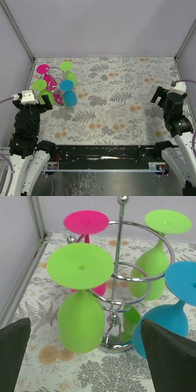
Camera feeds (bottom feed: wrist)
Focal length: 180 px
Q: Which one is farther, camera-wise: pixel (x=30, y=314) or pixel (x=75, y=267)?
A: pixel (x=30, y=314)
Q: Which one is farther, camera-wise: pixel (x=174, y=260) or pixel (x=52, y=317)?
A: pixel (x=52, y=317)
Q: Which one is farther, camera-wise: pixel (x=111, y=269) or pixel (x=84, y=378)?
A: pixel (x=84, y=378)
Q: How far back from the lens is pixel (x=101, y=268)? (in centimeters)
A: Depth: 20.5 centimetres.
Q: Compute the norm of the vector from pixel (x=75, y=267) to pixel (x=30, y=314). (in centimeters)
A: roughly 31.7 centimetres
